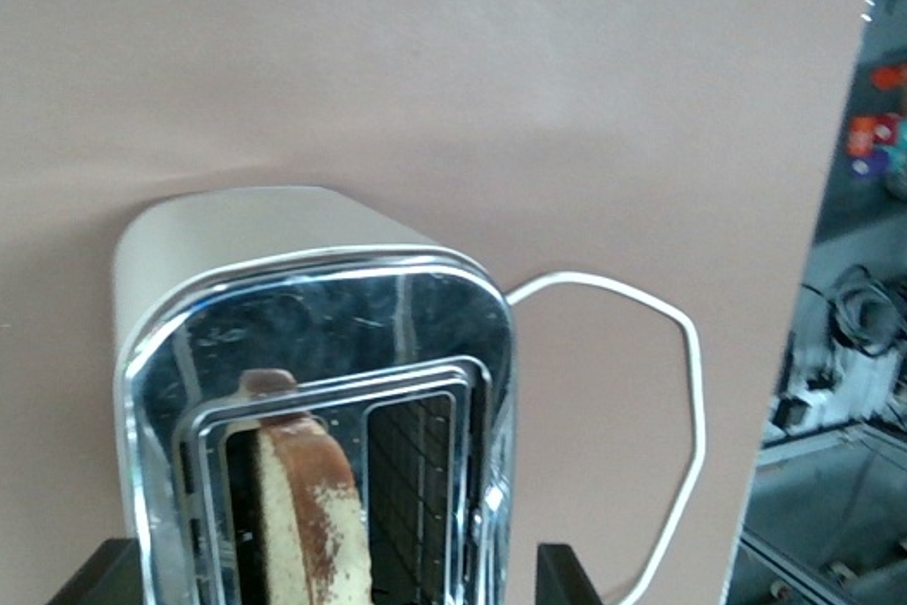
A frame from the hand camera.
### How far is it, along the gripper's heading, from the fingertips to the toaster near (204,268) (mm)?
66 mm

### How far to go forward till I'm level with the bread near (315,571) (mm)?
19 mm

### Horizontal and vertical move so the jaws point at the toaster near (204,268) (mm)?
Left by 50 mm, then up by 68 mm

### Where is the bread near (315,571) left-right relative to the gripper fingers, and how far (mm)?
Left by 10 mm

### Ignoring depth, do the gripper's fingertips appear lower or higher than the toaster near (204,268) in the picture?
Lower

